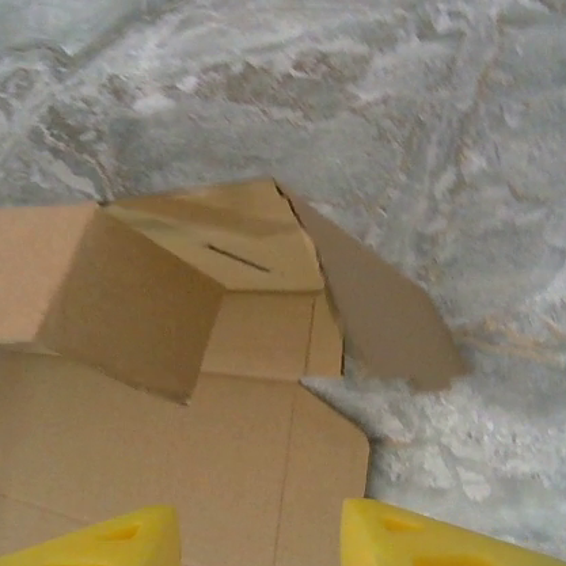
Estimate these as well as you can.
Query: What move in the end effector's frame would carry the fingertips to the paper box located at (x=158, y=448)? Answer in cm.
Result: 6.1 to the left / 13.9 down / 19.9 forward
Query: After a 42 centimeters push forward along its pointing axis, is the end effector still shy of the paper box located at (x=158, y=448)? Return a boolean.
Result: False
